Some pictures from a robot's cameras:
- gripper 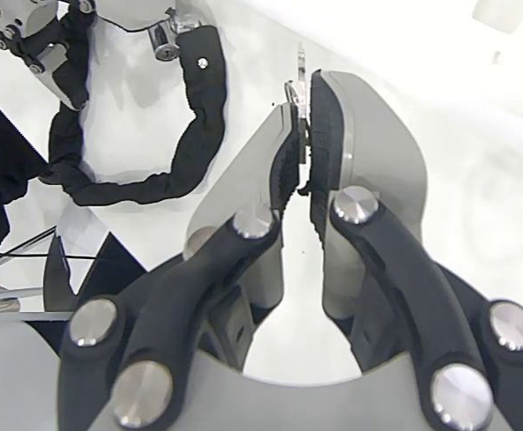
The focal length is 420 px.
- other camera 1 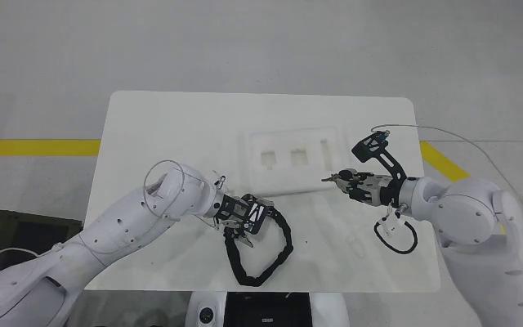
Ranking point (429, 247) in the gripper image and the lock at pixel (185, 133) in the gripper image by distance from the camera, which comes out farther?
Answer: the lock at pixel (185, 133) in the gripper image
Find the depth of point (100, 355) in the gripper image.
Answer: approximately 7.7 centimeters
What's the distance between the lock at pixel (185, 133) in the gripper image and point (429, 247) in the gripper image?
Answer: approximately 19.6 centimeters
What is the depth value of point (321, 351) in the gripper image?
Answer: approximately 35.0 centimeters
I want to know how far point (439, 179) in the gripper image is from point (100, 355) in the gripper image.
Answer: approximately 23.3 centimeters
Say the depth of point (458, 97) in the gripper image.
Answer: approximately 20.6 centimeters
